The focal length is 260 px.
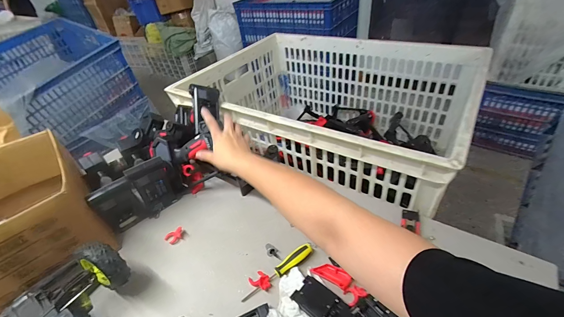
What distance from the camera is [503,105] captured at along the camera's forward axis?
1518 millimetres

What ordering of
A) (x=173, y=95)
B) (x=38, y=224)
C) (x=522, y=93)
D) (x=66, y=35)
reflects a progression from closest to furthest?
(x=38, y=224) < (x=173, y=95) < (x=522, y=93) < (x=66, y=35)

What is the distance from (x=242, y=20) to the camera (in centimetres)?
214.8

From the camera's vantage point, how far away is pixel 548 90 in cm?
138.5

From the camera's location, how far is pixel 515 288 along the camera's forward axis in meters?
0.203

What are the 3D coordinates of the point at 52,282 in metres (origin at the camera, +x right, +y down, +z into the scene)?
(-0.384, 0.208, 0.442)

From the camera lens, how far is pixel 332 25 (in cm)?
185.3

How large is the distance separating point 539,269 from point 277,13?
2.058m

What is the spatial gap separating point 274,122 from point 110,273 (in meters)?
0.438

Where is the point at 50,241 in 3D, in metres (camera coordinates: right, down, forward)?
(-0.412, 0.148, 0.469)

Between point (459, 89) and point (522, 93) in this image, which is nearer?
point (459, 89)

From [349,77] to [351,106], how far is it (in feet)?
0.428

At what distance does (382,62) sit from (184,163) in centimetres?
82.1

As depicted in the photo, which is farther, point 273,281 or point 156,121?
point 156,121

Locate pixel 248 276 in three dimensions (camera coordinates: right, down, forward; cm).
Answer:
(-6.4, 22.1, 49.3)

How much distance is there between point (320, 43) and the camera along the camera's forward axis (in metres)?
1.117

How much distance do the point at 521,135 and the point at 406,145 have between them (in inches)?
39.53

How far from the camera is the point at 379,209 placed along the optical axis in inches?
25.03

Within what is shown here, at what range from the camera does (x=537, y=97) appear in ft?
4.674

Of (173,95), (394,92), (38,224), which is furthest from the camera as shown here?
(394,92)

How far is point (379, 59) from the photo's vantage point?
40.08 inches

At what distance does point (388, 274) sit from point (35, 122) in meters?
1.746

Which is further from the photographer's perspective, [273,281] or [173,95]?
[173,95]
